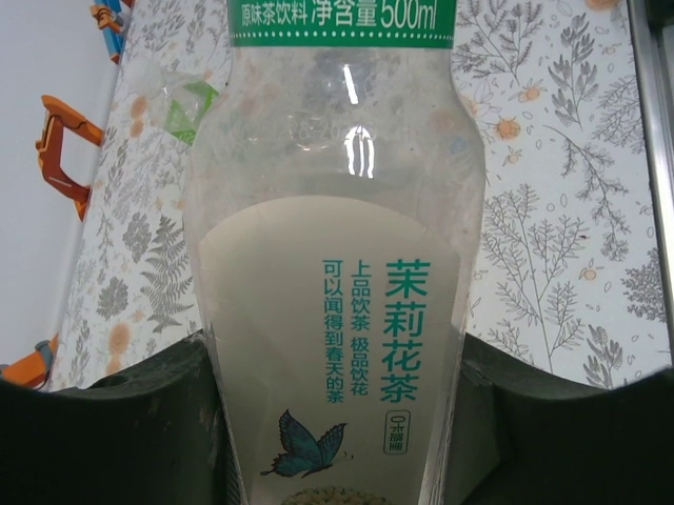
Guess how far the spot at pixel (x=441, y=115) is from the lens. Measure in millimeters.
I'd say 70 millimeters.
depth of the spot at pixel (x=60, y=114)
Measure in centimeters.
Roughly 65.1 centimeters.
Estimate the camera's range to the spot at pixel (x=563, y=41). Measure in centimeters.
Roughly 36.9 centimeters.
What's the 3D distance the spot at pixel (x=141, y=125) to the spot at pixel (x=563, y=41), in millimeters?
It comes to 564 millimeters.
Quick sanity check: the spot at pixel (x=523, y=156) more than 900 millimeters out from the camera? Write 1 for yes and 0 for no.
0
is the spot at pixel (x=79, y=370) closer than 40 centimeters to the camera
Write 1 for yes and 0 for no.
0
